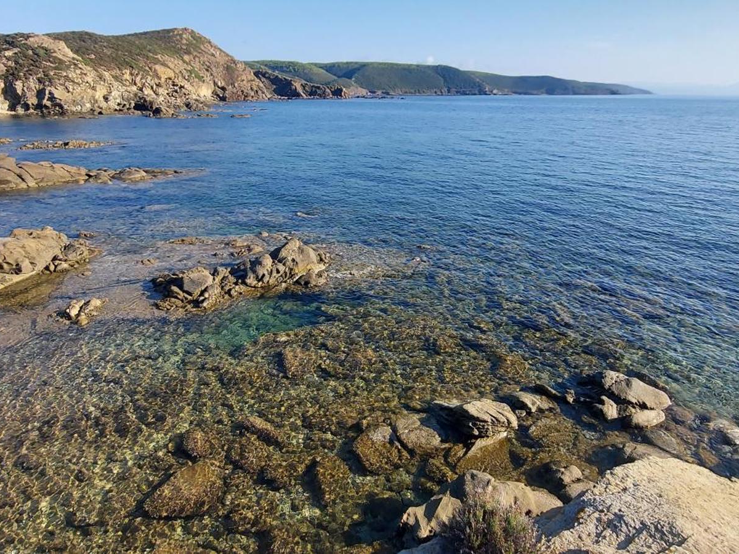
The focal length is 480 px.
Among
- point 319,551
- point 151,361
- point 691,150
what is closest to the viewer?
point 319,551

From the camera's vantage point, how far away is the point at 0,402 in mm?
18416

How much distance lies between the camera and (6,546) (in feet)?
42.4

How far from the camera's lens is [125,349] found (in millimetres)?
22439

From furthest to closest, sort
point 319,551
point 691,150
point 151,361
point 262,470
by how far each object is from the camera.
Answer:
point 691,150 > point 151,361 > point 262,470 > point 319,551

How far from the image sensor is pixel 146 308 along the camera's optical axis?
26417mm

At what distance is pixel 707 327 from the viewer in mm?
25709

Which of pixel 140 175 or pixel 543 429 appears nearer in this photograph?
pixel 543 429

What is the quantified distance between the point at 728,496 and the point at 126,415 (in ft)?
64.1

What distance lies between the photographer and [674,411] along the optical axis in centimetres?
1950

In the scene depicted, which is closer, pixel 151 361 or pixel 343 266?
pixel 151 361

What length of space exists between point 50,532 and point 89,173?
2200 inches

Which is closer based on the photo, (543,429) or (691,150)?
(543,429)

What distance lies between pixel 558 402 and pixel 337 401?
898cm

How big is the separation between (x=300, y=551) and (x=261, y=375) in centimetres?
891

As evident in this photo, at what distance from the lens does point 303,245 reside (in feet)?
107

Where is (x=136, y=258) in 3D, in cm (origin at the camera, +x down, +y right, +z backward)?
(-132, -1650, -3363)

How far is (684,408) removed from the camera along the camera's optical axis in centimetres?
1967

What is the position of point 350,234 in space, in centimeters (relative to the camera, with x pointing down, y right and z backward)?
(-349, -165, -4009)

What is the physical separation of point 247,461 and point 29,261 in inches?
931

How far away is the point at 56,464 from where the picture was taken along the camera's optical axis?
15681 millimetres

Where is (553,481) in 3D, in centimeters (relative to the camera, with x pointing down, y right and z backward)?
(654, 587, -1568)

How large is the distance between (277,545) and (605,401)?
13.4m
